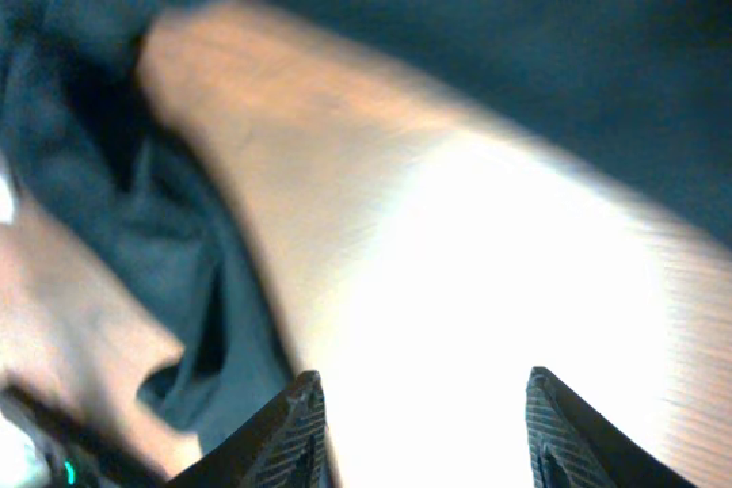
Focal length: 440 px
In the direction the gripper is pointing, how far off is the dark fabric at (107, 170)? 19.2 cm
left or right of the jaws: the dark fabric at (107, 170) left
